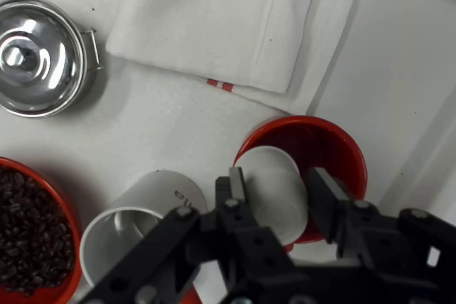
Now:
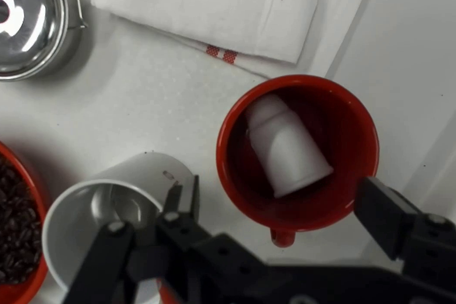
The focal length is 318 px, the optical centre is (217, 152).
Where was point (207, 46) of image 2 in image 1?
[208, 79]
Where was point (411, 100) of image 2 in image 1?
[388, 118]
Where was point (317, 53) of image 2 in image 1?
[304, 81]
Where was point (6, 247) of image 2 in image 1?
[42, 256]
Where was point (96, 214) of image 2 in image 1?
[118, 228]
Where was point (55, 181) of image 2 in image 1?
[81, 199]
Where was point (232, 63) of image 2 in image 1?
[230, 91]
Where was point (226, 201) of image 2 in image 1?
hidden
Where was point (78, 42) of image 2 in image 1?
[94, 78]
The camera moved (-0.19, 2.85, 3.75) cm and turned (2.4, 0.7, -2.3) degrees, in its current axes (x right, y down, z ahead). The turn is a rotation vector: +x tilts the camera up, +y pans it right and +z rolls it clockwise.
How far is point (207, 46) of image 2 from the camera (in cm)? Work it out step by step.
Same point in image 1: (208, 79)
Lens distortion: small
Without the rotation = (208, 79) rotated by (-2.4, -0.7, 2.3) degrees = (207, 92)
Shift in y = 92 - 46 = 46 px
Pixels from centre = 92 - 152 = -60 px
Depth = (focal length × move down - pixels from centre × move ahead) / shift = (318 × 2.85 - (-60) × 3.75) / 46 = (906.3 - (-225)) / 46 = 1131.3 / 46 = 24.6 cm
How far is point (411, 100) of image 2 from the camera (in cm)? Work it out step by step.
Same point in image 1: (388, 118)
Lens distortion: small
Without the rotation = (388, 118) rotated by (-2.4, -0.7, 2.3) degrees = (383, 138)
Shift in y = 138 - 100 = 38 px
Pixels from centre = 138 - 152 = -14 px
Depth = (focal length × move down - pixels from centre × move ahead) / shift = (318 × 2.85 - (-14) × 3.75) / 38 = (906.3 - (-52.5)) / 38 = 958.8 / 38 = 25.2 cm
